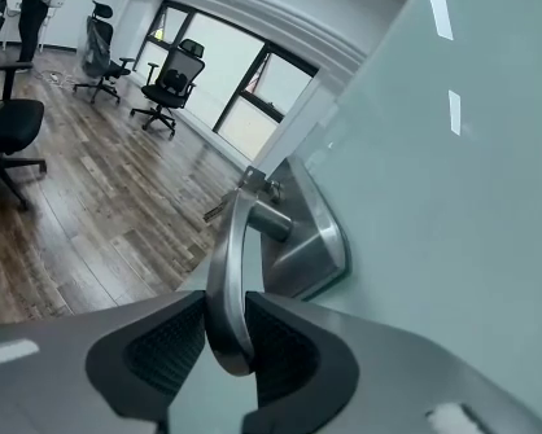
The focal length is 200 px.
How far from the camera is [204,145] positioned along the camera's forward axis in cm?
247.3

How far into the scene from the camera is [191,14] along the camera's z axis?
198.9 centimetres

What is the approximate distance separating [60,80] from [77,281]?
260.5 centimetres

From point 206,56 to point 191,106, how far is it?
85.4 centimetres

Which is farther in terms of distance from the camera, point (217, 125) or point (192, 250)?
point (217, 125)

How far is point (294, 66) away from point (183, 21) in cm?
211.3

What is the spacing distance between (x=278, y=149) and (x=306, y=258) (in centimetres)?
250.4

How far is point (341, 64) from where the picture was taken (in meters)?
1.852

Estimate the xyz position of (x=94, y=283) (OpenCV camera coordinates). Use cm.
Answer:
(-85.5, 36.6, 71.3)

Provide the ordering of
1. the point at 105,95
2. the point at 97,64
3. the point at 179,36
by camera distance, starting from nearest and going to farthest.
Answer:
1. the point at 97,64
2. the point at 105,95
3. the point at 179,36

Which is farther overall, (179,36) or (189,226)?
(179,36)

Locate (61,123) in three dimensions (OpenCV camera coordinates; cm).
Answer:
(-181.1, -79.8, 97.8)

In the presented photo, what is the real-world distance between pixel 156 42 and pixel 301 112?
9.559ft

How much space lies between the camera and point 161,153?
1.705 meters

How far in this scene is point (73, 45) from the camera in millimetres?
1455

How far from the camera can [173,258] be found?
1.134m

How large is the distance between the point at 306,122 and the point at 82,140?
2.411 metres

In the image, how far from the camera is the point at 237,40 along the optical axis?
212.8cm

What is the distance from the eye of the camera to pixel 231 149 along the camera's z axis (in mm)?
2726

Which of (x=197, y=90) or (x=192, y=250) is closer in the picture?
(x=192, y=250)

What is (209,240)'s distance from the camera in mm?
1441

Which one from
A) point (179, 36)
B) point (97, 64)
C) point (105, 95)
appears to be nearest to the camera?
point (97, 64)

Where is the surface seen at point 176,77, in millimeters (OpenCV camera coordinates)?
(-1072, -1697, 1810)
